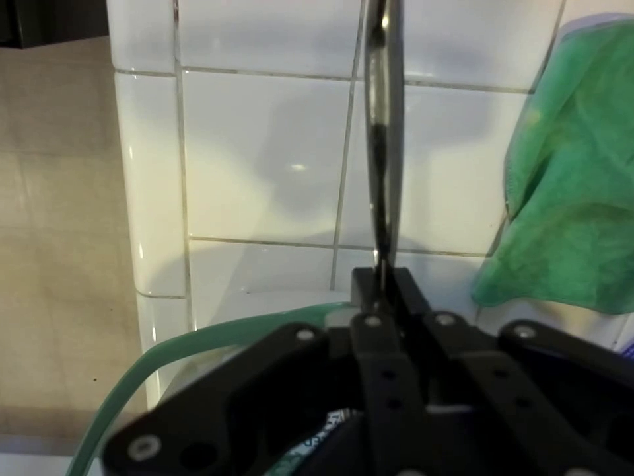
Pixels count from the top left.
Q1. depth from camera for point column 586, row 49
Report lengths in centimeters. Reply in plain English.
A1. Point column 586, row 49 appears at a camera distance of 27.4 cm.

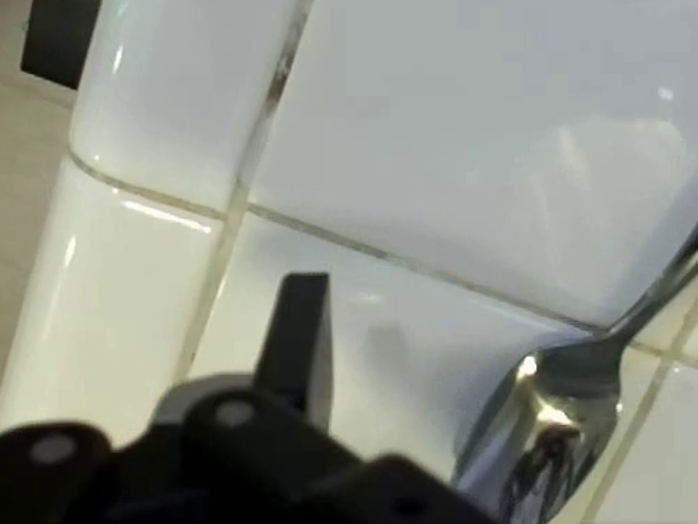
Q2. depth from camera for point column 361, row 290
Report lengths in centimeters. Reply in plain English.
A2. Point column 361, row 290 appears at a camera distance of 23.4 cm.

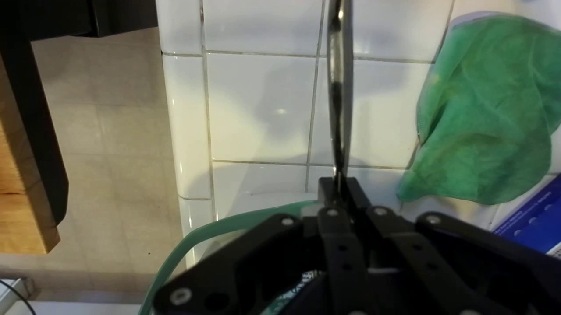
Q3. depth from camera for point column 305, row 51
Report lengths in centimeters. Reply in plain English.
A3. Point column 305, row 51 appears at a camera distance of 29.4 cm.

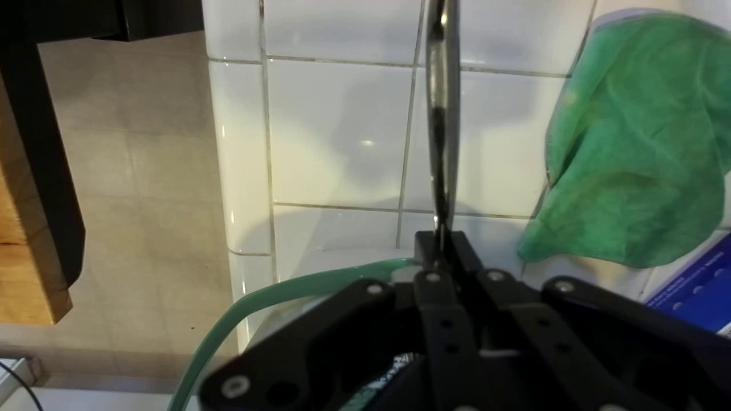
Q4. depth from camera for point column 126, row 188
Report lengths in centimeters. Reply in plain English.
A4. Point column 126, row 188 appears at a camera distance of 137.9 cm.

